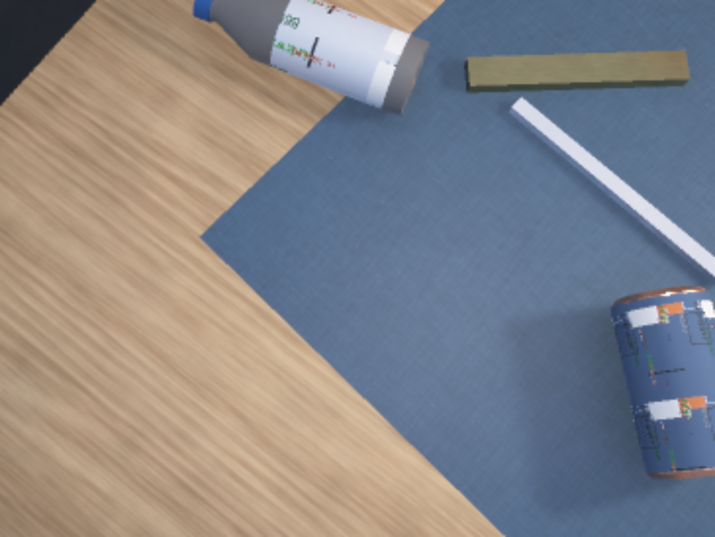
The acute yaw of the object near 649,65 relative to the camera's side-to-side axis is 3 degrees.
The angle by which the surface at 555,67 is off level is 0 degrees.
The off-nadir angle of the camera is 13 degrees.
